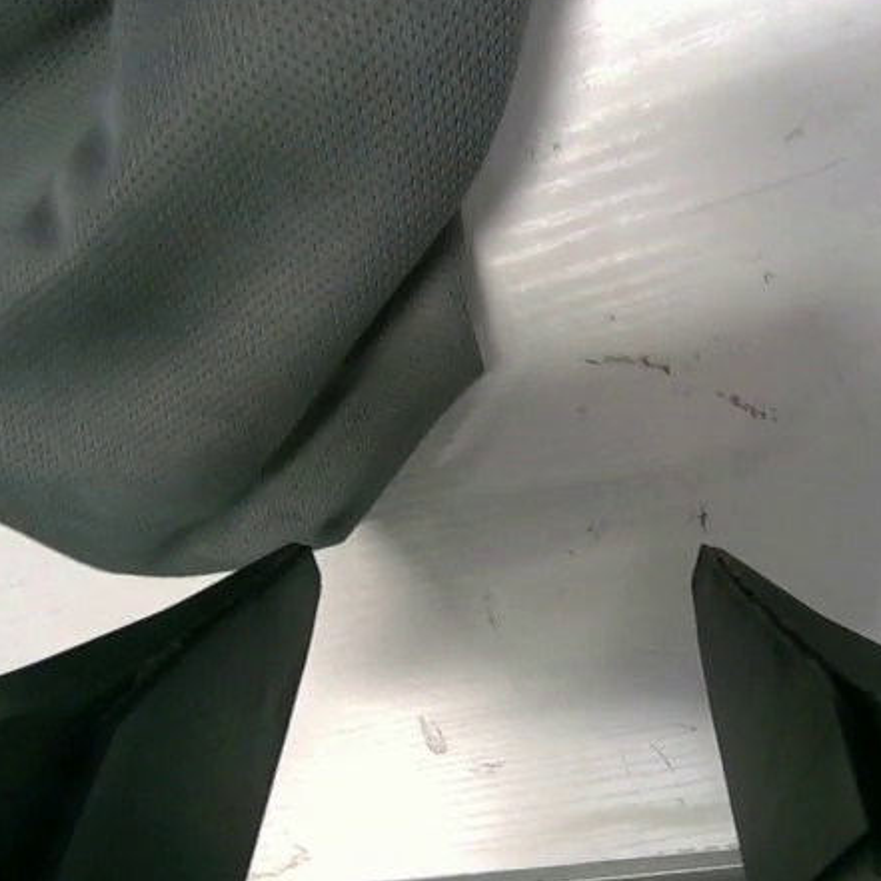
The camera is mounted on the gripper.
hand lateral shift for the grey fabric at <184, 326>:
left 5.2 cm
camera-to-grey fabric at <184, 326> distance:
12.8 cm
